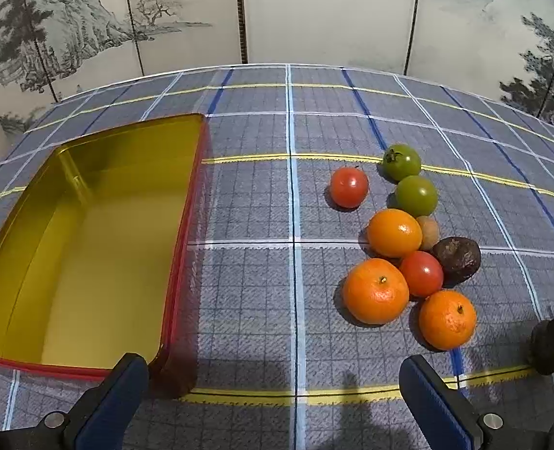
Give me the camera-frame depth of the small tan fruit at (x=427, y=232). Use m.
0.199 metres
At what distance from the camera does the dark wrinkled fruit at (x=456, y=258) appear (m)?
0.176 metres
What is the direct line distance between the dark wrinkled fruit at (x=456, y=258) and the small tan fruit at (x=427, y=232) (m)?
0.031 metres
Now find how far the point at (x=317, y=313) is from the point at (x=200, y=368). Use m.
0.079 metres
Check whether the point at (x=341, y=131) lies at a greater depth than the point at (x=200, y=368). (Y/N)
Y
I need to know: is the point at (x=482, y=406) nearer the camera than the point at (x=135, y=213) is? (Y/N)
Y
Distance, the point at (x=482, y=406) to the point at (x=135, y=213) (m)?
0.305 metres
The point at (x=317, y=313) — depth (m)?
0.178 metres
